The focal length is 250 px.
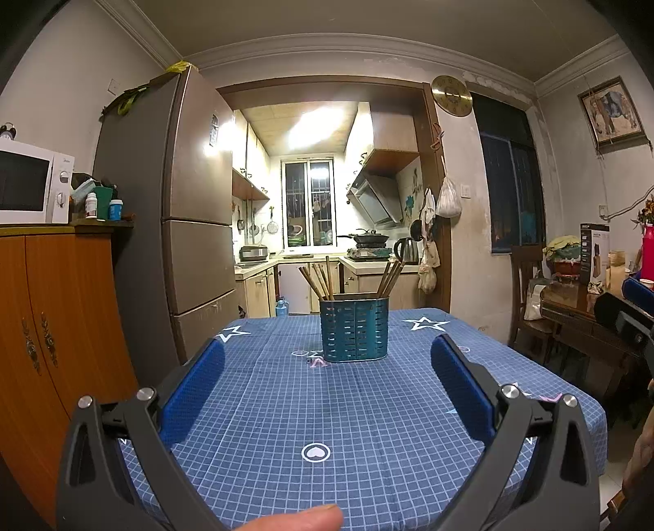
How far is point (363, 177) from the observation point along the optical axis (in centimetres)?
228.8

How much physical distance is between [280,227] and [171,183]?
2894mm

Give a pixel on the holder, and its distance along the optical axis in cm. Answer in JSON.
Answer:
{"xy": [354, 330], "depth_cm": 51.9}

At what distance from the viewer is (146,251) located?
0.768m

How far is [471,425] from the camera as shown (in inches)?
2.70

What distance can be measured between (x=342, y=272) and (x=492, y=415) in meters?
2.974

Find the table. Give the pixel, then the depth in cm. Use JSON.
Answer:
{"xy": [368, 429], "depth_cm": 30.1}

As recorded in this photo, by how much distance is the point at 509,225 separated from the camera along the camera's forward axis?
1.563 metres

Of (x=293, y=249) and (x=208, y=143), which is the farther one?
(x=293, y=249)

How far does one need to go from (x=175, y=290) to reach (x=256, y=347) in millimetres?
413

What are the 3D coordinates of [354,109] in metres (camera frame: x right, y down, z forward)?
(0.264, -1.635, 2.171)

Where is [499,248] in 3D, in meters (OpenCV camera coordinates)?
(1.275, -0.165, 1.548)

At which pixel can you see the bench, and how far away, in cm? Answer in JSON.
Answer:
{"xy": [327, 409], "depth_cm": 35.9}

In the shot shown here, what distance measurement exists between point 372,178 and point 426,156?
767mm

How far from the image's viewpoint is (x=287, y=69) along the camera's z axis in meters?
1.308

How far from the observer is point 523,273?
1477mm

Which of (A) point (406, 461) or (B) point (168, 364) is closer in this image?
(A) point (406, 461)

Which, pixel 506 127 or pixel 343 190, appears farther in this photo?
pixel 343 190

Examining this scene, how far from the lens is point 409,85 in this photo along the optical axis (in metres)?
1.347

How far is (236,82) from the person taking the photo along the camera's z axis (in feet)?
4.273
